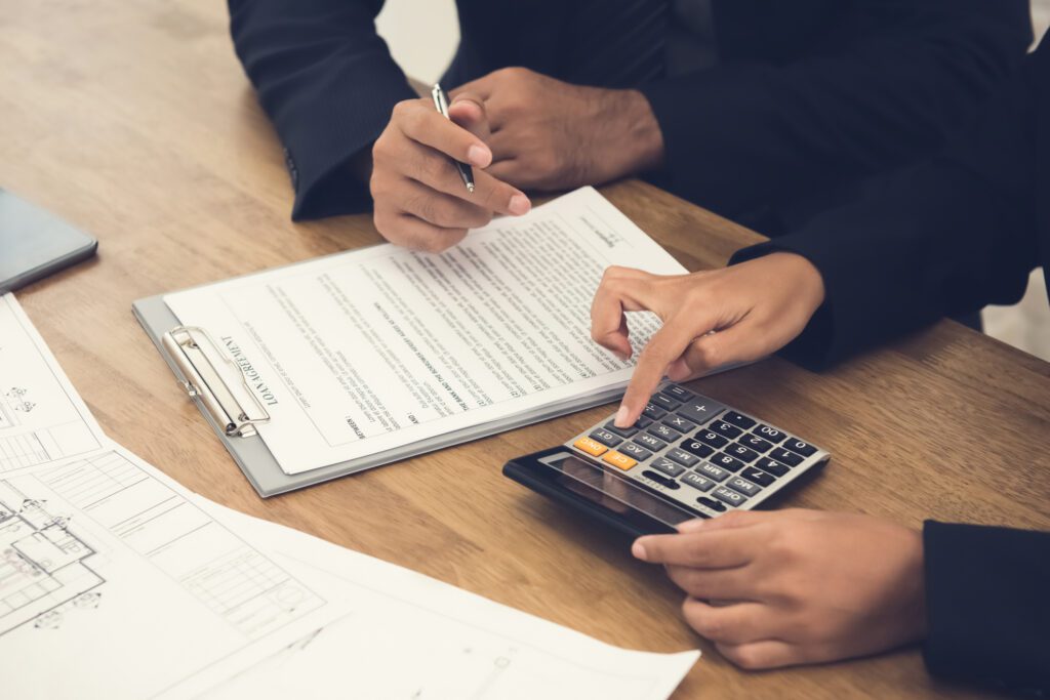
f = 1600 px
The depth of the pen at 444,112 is 41.4 in.
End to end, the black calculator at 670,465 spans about 6.7 in.
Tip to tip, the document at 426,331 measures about 11.2 in.
